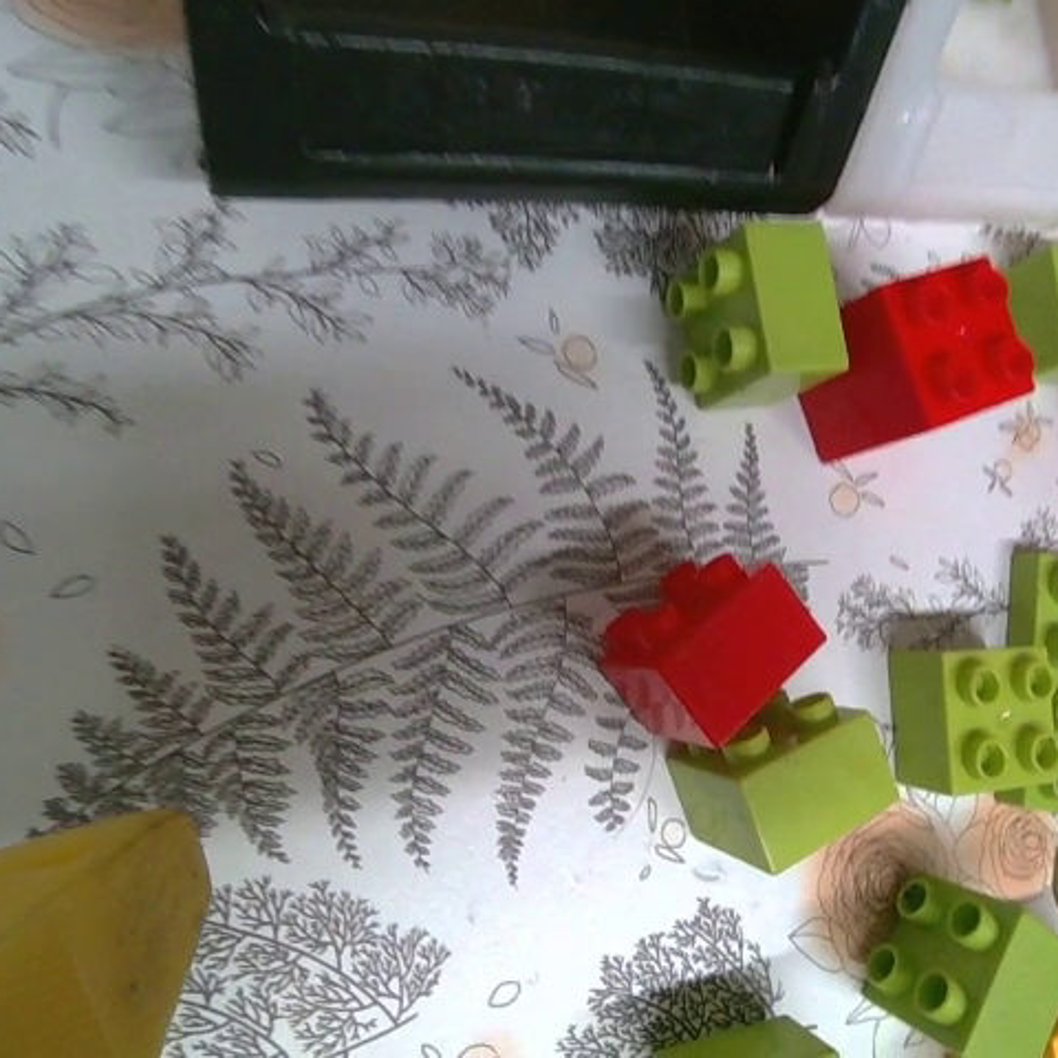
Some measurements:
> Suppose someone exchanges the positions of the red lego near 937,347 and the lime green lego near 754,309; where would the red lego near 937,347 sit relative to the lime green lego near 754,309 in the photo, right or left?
left
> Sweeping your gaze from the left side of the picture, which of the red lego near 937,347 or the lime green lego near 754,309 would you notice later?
the red lego
